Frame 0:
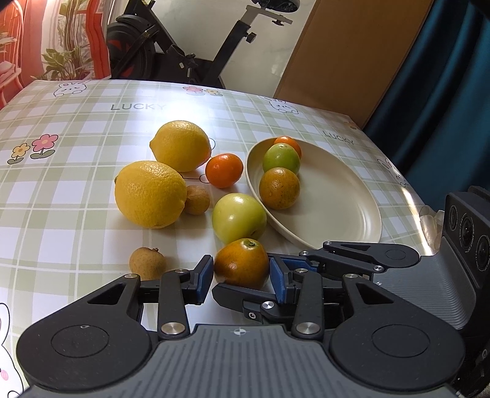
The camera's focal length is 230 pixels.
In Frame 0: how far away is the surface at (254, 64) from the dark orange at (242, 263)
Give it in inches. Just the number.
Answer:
53.3
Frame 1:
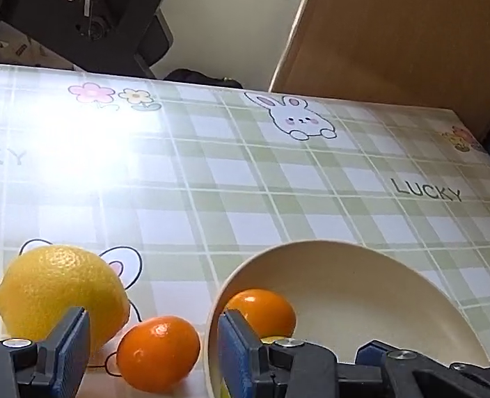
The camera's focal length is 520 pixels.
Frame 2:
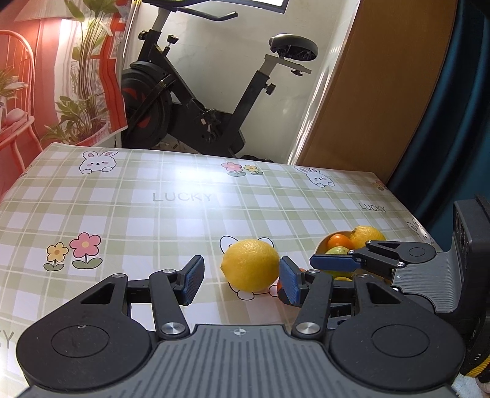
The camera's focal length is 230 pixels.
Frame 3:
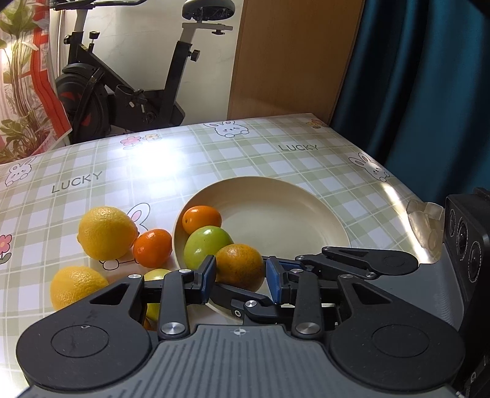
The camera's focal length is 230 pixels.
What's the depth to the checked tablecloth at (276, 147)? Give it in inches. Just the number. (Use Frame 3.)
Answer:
17.0
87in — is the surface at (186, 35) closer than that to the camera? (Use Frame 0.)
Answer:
yes
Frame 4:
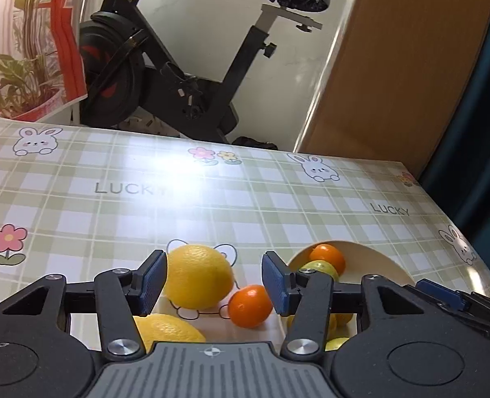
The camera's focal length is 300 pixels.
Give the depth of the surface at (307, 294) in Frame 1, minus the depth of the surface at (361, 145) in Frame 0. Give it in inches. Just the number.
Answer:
-6.5
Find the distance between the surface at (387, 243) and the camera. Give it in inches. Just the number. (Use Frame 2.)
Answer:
7.9
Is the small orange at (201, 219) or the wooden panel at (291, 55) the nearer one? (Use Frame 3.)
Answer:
small orange
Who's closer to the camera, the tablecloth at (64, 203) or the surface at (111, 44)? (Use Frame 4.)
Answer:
tablecloth at (64, 203)
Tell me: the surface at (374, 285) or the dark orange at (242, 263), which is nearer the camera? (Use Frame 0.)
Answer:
surface at (374, 285)
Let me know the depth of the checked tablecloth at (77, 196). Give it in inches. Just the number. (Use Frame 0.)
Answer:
7.4
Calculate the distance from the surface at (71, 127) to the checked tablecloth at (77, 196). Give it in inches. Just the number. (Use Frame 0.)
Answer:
5.5
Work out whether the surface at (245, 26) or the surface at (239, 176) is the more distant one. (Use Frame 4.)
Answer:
surface at (245, 26)
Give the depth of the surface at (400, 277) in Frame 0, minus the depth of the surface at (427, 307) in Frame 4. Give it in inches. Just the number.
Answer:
1.9
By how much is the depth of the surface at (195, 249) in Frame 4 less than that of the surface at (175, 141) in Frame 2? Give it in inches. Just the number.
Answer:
38.1
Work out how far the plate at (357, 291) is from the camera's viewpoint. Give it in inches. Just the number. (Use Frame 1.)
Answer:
13.5
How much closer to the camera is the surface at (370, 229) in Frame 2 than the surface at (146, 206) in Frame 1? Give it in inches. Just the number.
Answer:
2.3
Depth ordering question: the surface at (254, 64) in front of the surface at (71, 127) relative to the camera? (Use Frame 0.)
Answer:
no
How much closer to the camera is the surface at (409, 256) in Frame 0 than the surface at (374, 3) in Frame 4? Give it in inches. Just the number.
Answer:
14.1
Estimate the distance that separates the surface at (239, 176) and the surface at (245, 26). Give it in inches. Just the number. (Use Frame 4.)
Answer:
39.0
